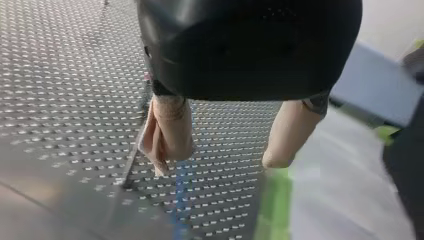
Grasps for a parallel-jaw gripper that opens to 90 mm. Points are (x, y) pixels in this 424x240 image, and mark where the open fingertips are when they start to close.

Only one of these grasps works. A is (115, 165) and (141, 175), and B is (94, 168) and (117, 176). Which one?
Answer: A

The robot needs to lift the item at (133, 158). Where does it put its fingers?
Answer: [[117, 166], [139, 173]]

